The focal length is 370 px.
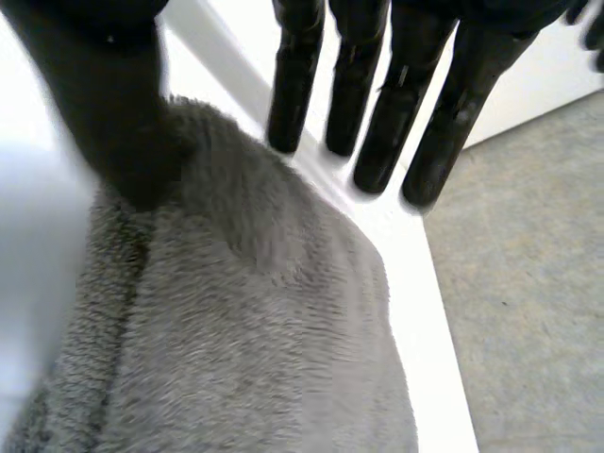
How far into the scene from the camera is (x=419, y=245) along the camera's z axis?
1.895 ft

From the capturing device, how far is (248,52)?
1.376 feet
